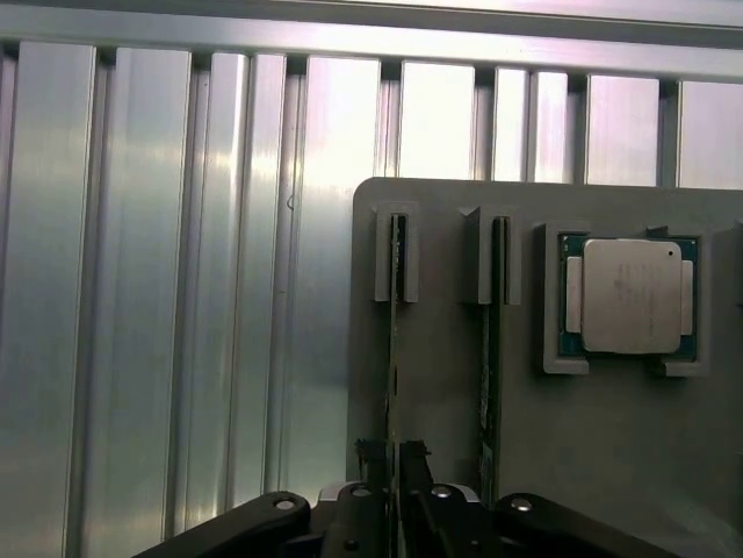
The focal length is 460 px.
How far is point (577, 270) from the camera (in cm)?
17.1
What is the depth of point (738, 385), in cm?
18.4
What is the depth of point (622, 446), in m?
0.182
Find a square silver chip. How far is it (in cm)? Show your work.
Pixel: (630, 305)
Edge pixels: (632, 240), (632, 353)
Apparent size = 353 - 240 = 113 px
Real size ≈ 4.3 cm
Distance = focal length * real size / apparent size = 460 * 4.3 / 113 = 17.5 cm
